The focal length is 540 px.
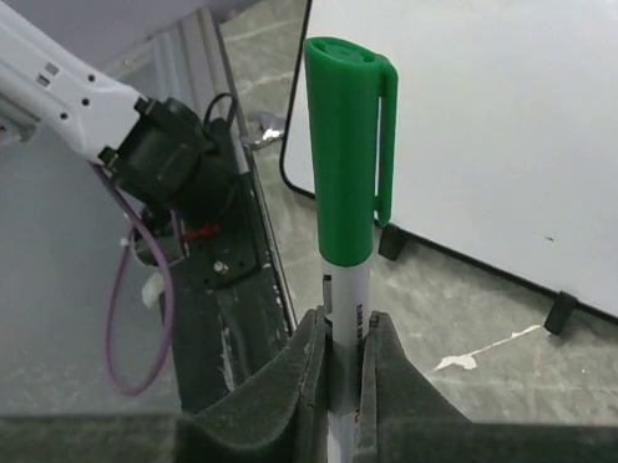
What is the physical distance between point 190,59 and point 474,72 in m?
0.418

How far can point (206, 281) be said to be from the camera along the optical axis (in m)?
0.539

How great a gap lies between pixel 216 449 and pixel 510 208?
1.248 feet

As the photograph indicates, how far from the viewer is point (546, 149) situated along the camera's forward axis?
0.363m

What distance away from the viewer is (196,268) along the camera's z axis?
1.806 feet

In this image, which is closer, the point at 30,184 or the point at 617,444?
the point at 617,444

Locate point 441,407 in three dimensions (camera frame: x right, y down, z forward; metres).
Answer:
(0.021, 0.028, 0.082)

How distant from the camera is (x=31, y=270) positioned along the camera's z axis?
666mm

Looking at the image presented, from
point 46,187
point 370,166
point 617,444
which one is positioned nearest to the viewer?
point 617,444

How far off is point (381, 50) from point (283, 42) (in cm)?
23.5

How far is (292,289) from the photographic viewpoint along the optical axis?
0.506 metres

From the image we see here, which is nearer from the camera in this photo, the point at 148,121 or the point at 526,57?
the point at 526,57

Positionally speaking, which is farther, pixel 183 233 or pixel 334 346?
pixel 183 233

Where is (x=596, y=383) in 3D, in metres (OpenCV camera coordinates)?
(0.206, 0.109, 0.361)

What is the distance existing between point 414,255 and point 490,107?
142 mm

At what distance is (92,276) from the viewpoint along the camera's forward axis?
61.7cm

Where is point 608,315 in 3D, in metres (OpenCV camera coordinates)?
(0.205, 0.057, 0.345)

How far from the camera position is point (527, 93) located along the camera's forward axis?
367mm

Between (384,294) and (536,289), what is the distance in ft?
0.434

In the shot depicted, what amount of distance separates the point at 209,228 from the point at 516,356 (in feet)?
1.045

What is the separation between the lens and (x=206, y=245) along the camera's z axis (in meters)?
0.556

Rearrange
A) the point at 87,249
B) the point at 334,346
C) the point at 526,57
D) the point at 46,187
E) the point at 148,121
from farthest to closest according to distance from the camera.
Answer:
the point at 46,187 → the point at 87,249 → the point at 148,121 → the point at 526,57 → the point at 334,346

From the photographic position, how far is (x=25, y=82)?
405 mm
